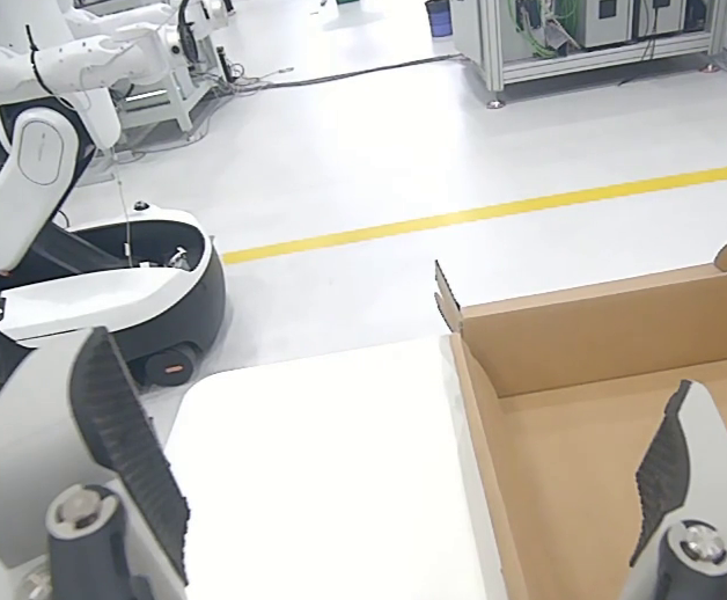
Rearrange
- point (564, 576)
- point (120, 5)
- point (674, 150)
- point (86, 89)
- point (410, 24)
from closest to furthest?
point (564, 576)
point (86, 89)
point (674, 150)
point (120, 5)
point (410, 24)

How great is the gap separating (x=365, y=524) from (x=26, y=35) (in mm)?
1281

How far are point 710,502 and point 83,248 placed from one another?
5.868 ft

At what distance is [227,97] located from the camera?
4.05 meters

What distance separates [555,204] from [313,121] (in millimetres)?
1721

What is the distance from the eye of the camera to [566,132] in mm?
2504

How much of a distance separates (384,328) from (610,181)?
111.2cm

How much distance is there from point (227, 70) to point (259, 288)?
9.457 ft

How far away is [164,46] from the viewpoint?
1.12 metres

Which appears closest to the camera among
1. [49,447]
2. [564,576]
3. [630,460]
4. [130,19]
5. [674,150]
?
[49,447]

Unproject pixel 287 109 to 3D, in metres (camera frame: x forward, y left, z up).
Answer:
(3.537, 0.461, 1.161)

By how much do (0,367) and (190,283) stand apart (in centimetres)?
53.6

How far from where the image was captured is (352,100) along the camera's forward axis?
11.293 ft

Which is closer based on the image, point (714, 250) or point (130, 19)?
point (130, 19)

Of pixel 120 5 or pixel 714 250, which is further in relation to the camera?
pixel 120 5

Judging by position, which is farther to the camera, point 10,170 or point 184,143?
point 184,143

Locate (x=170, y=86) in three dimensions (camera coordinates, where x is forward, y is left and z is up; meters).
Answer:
(3.480, 1.152, 1.274)

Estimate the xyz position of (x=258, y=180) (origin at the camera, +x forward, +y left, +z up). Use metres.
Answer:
(2.767, 0.503, 0.574)

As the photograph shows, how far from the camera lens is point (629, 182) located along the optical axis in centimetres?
206.7

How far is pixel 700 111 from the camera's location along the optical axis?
2.44m

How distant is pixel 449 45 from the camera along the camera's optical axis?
13.108 feet

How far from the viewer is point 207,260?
1.63m

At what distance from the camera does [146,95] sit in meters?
3.55
